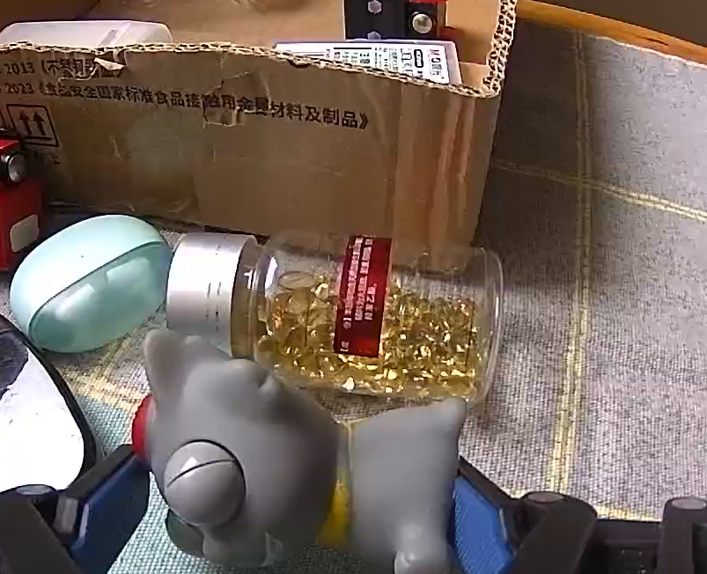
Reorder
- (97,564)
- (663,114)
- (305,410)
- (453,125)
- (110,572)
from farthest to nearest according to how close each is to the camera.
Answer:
(663,114)
(453,125)
(110,572)
(305,410)
(97,564)

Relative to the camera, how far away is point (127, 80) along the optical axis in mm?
199

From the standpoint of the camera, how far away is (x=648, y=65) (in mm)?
362

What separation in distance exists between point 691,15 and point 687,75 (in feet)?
3.049

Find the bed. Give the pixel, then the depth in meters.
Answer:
(666,322), 0.227 meters

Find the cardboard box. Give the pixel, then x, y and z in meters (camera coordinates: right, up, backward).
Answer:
(226, 128), at (-0.040, 0.051, -0.205)

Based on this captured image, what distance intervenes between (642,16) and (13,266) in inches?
48.67

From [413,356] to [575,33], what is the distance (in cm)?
29.9

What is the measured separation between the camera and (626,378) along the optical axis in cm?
21.0

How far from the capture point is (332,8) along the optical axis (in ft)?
1.180

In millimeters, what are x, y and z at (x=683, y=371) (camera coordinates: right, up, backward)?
(118, -29, -212)

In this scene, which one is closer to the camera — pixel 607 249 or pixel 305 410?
pixel 305 410

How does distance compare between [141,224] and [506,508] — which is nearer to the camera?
[506,508]

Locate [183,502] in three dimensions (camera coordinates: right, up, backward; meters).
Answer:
(-0.030, -0.038, -0.110)

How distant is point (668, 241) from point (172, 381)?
221 millimetres

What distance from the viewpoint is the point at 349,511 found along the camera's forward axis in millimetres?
129

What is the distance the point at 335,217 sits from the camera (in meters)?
0.223

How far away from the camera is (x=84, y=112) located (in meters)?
0.213

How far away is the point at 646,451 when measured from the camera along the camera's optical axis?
191 millimetres
